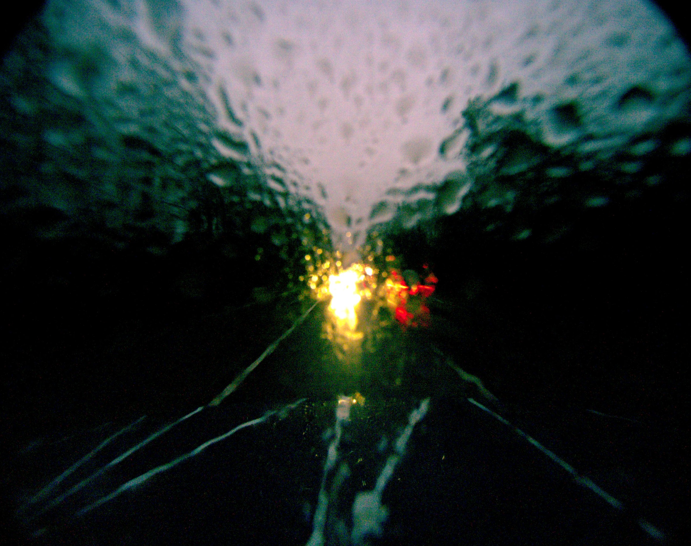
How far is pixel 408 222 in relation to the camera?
60423 mm

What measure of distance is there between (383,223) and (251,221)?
59888 mm

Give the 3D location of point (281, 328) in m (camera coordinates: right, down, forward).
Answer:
(-2.14, 1.70, 7.89)

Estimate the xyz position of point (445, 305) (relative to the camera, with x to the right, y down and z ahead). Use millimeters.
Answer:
(4810, 1432, 11860)

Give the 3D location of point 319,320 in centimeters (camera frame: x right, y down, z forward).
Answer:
(-100, 161, 880)

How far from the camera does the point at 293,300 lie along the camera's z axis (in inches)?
620

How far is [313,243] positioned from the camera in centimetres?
6631

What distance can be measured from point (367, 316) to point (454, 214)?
31.8m

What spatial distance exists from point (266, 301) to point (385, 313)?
8.79m

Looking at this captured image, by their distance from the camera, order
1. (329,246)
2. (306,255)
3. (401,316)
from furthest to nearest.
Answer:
(329,246)
(306,255)
(401,316)

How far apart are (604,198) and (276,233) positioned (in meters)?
36.8

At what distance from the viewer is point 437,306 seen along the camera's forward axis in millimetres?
11587

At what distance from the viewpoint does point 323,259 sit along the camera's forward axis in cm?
7599

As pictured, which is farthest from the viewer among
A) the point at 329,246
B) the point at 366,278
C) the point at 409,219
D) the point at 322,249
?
the point at 322,249

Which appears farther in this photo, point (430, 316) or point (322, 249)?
point (322, 249)

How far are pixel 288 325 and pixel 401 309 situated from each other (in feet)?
17.5

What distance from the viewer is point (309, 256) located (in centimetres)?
5909

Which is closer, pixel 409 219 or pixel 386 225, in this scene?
pixel 409 219

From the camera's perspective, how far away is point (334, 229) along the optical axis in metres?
77.6

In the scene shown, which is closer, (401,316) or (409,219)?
(401,316)

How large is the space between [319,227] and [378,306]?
4723 cm

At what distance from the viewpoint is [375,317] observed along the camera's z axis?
914 centimetres

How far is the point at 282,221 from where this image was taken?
3949cm
